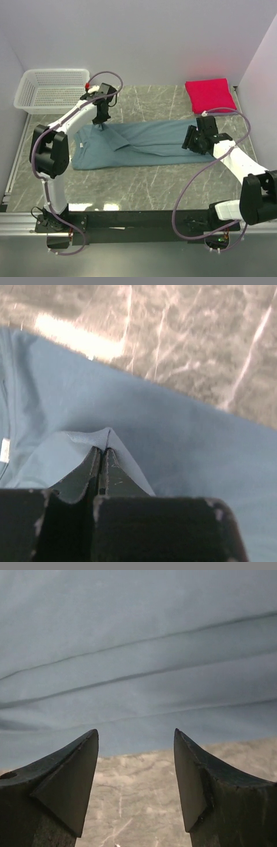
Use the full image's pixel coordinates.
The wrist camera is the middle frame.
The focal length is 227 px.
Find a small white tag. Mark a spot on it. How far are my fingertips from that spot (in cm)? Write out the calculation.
Where the fingertips would meet: at (103, 451), depth: about 14.9 cm
Small white tag: at (4, 450), depth: about 24.4 cm
Ahead = object depth - fingertip depth = 24.4 - 14.9 = 9.5 cm
Right of the fingertips: about -11.1 cm
Down from the fingertips: about 1.0 cm
Straight-line distance = sqrt(ahead^2 + right^2 + down^2) = sqrt(9.5^2 + (-11.1)^2 + 1.0^2) = 14.6 cm
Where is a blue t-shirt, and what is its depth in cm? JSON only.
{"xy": [177, 435], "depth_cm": 23.6}
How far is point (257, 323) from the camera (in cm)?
20.8
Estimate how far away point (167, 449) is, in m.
0.239
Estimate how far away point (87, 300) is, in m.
0.210
